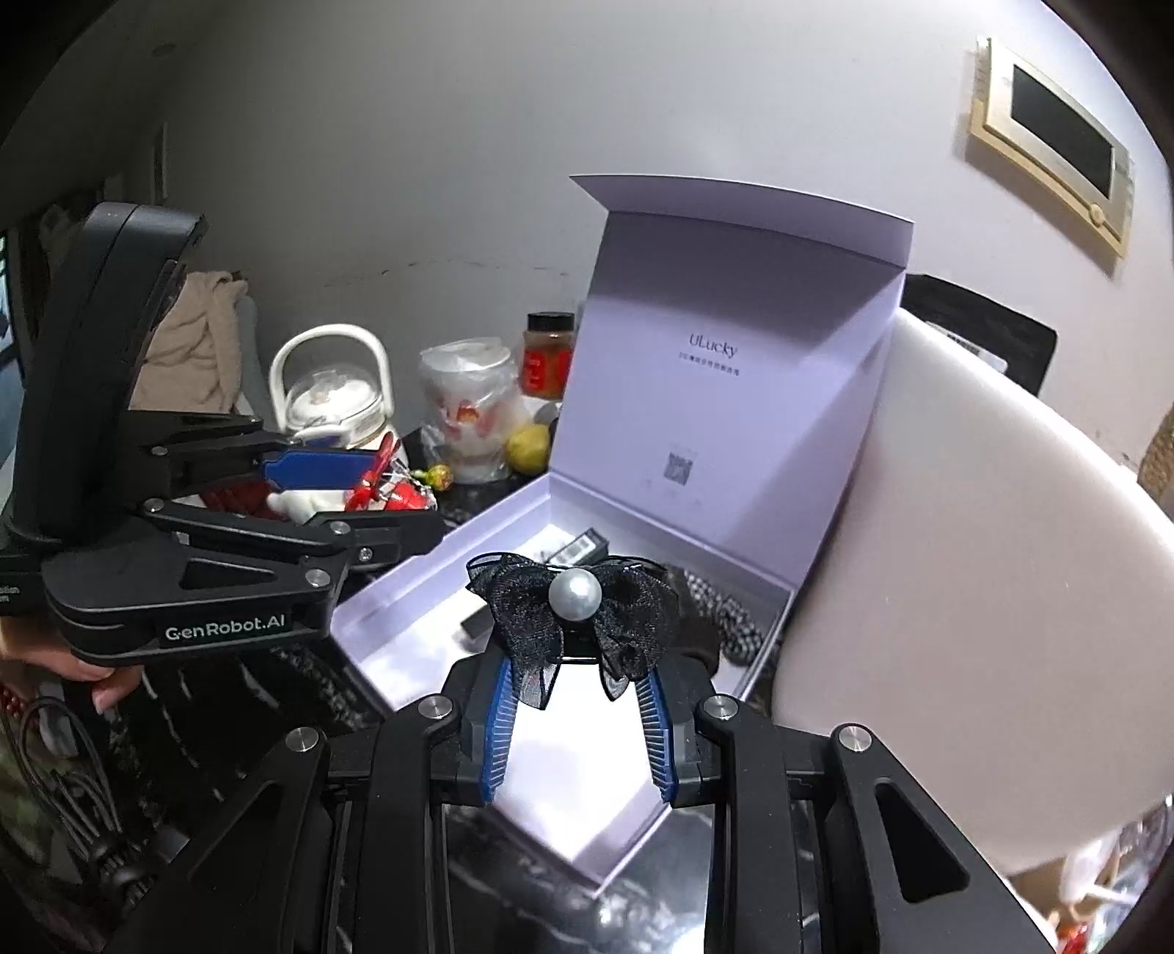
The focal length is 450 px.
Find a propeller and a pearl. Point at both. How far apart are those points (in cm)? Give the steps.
Propeller: pixel (377, 478), depth: about 16.8 cm
Pearl: pixel (580, 598), depth: about 9.4 cm
Difference across the image: about 8.6 cm
Depth difference = 16.8 - 9.4 = 7.4 cm
Straight-line distance = sqrt(difference across the image^2 + depth difference^2) = sqrt(8.6^2 + 7.4^2) = 11.3 cm
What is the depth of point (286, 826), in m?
0.042
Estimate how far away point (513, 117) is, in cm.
42.1
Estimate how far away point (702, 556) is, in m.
0.317
